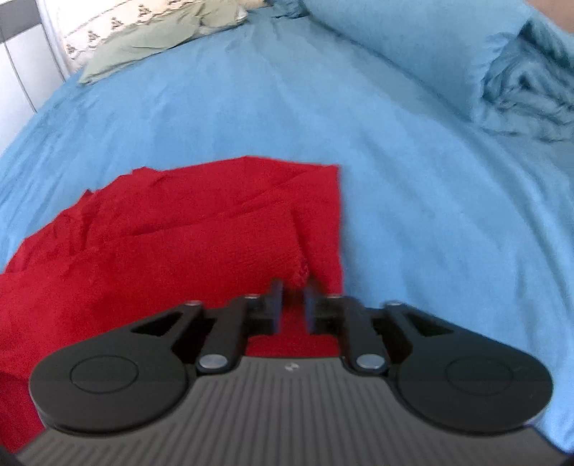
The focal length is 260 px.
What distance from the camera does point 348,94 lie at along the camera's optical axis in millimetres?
309

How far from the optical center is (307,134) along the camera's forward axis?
270 millimetres

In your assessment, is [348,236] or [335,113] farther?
[335,113]

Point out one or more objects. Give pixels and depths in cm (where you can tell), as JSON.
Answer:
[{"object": "large blue pillow", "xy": [412, 46], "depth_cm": 27.4}, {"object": "red garment", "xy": [179, 258], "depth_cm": 18.2}, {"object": "crumpled blue blanket", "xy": [527, 97]}]

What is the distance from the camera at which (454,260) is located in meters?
0.166

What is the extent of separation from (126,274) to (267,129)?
207mm

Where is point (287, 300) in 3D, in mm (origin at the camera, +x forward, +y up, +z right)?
(142, -45, -1)

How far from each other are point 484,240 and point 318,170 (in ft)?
0.496

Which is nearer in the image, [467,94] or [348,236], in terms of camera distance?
[348,236]

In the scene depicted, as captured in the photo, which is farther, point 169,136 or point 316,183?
point 169,136

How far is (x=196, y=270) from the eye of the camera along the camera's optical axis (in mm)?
166

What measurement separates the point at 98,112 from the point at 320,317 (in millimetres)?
651

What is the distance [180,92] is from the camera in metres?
0.412

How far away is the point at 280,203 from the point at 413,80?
275mm

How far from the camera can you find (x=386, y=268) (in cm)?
17.3

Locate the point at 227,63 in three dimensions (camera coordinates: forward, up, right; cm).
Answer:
(46.9, 31.7, -12.7)

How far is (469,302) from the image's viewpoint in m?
0.146

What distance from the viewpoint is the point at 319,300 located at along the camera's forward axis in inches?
3.91
